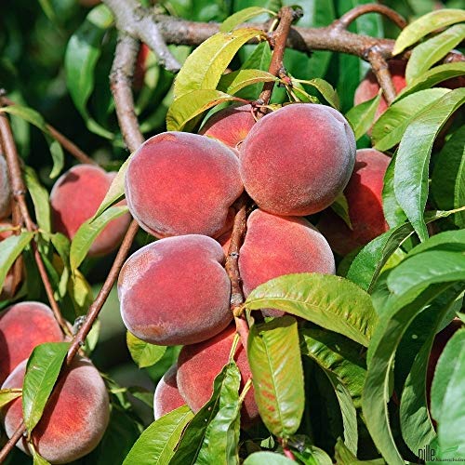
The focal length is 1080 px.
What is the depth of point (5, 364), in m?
0.76
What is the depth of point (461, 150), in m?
0.64
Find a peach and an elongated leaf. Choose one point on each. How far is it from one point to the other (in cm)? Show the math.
Peach: pixel (183, 185), depth ≈ 59.2 cm
Elongated leaf: pixel (320, 302), depth ≈ 55.0 cm
Offset in the image plane ≈ 9.4 cm
Depth offset = 59.2 − 55.0 = 4.2 cm
Distance = √(offset in the image plane² + depth offset²) = √(9.4² + 4.2²) = 10.3 cm
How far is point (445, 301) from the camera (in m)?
0.56
